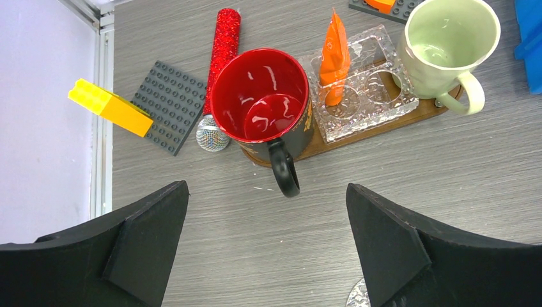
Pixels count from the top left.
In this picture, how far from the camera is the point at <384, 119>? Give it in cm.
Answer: I'd say 30.0 centimetres.
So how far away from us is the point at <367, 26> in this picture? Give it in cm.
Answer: Its depth is about 42.4 centimetres.
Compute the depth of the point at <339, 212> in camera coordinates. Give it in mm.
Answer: Estimated at 371 millimetres.
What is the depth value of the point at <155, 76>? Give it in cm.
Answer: It's about 47.3 centimetres away.
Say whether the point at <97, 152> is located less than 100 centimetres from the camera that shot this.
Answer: yes
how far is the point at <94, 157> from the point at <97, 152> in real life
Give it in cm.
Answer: 1.5 centimetres
